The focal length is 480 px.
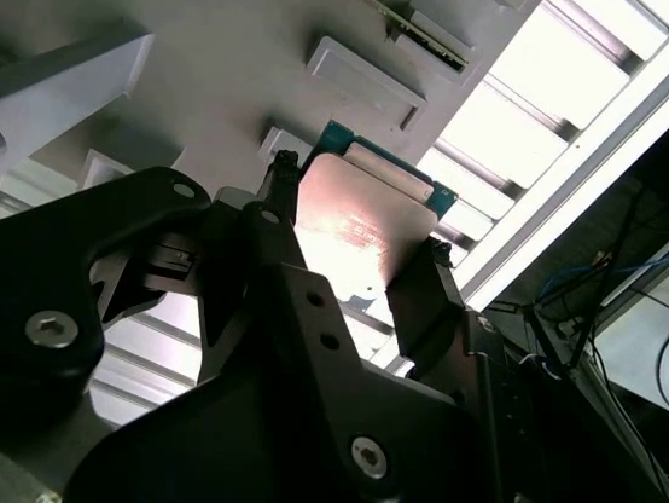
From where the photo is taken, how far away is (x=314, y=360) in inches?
2.83

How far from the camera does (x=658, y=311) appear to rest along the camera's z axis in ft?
4.023

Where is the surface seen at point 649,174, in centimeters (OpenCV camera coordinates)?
(72.1, -17.6, 111.4)

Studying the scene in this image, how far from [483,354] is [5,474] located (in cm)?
8.5

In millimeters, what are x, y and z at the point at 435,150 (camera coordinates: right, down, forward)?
(53, -53, 256)

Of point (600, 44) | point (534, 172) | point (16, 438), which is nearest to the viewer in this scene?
point (16, 438)

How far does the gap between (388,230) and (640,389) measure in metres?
1.569

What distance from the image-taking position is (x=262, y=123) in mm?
240

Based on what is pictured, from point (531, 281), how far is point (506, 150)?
1.195 meters

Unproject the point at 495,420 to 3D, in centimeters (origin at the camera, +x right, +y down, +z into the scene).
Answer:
(2.8, 2.9, 8.3)

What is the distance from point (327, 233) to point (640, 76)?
0.194 metres

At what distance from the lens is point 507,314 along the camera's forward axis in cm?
129.1

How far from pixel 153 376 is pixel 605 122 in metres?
0.328

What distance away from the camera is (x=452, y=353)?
0.113m

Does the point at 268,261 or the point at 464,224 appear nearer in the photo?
the point at 268,261

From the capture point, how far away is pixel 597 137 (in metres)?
0.252

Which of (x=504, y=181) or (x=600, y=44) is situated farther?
(x=504, y=181)

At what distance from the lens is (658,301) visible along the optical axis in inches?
47.59

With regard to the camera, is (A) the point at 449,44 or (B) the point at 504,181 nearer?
(A) the point at 449,44

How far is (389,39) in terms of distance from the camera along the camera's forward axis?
0.218m

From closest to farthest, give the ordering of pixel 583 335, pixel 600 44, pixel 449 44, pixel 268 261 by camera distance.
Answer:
1. pixel 268 261
2. pixel 449 44
3. pixel 600 44
4. pixel 583 335

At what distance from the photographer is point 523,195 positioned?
271 mm

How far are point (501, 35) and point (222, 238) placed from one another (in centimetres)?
17.8
